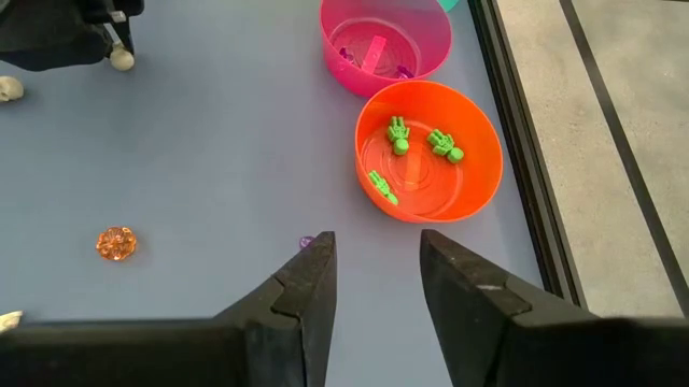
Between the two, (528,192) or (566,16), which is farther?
(566,16)

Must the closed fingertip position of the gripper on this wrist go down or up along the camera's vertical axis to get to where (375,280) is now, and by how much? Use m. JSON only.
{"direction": "down", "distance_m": 0.049}

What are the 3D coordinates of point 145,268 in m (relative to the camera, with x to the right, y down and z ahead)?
(-0.137, 0.053, 0.242)

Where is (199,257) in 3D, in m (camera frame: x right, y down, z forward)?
(-0.103, 0.047, 0.251)

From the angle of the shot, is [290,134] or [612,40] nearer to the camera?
[290,134]

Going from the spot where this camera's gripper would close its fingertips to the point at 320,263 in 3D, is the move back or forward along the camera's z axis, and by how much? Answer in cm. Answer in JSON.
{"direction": "back", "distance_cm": 2.8}

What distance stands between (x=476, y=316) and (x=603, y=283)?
1.47m

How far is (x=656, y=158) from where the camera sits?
56.80 inches

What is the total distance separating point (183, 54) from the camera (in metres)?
0.30

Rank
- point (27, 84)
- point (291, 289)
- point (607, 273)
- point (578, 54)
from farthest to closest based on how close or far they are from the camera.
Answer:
point (578, 54) → point (607, 273) → point (27, 84) → point (291, 289)

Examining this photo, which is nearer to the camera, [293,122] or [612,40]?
[293,122]

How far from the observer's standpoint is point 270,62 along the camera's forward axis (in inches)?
12.41

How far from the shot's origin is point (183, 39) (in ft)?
1.01

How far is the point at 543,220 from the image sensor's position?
300 mm

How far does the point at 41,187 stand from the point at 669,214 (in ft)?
6.11

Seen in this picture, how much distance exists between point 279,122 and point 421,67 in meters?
0.15

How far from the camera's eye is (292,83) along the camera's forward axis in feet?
1.02

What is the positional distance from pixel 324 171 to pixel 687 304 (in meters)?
1.62

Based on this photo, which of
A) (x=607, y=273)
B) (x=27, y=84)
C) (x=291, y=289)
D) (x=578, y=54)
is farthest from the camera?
(x=578, y=54)

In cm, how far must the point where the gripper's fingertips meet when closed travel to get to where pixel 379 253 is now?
17.0

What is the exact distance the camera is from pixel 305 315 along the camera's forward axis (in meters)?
0.06

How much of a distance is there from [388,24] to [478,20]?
104 millimetres

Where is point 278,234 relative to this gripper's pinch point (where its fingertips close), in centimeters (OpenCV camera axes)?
(-5.9, 1.4, 15.7)

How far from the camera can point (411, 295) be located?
270 millimetres

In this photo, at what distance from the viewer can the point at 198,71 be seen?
0.981 ft

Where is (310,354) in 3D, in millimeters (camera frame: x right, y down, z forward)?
(-6, 32, 69)

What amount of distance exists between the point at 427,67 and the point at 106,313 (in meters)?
0.32
